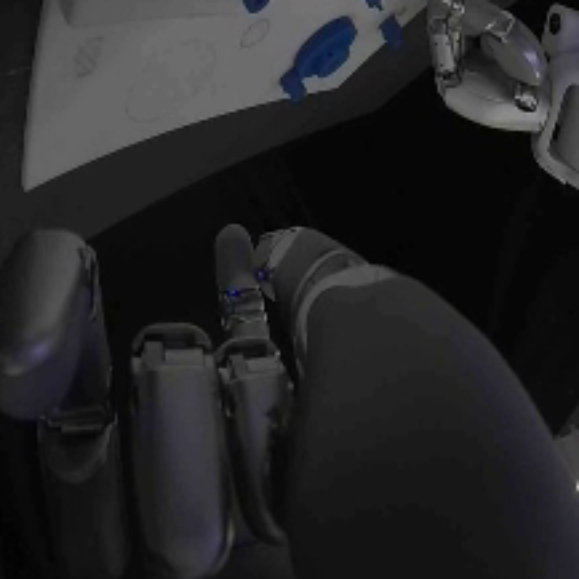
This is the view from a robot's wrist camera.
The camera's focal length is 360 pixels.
- From the camera, how far is the spot at (436, 137)?
1. 85.1 cm 2. 141.2 cm
- 1
- Please report the distance between the lens and the spot at (214, 52).
1. 21.3 cm 2. 14.5 cm
- 1
- Where along the depth axis is the spot at (497, 190), counting from the camera?
1. 381.6 cm 2. 823.8 cm 3. 176.7 cm 4. 81.9 cm
- 4
- Checking: how far is the spot at (305, 46) from my camera right now?
1. 27.8 cm 2. 46.7 cm
- 1
- Please tell me whether the spot at (158, 132) or the spot at (484, 156) is farther from the camera.
1. the spot at (158, 132) 2. the spot at (484, 156)
- 2
- Could you estimate how far the spot at (265, 41) is from the camera?
1. 7.9 cm 2. 41.2 cm 3. 13.7 cm 4. 23.8 cm
- 4
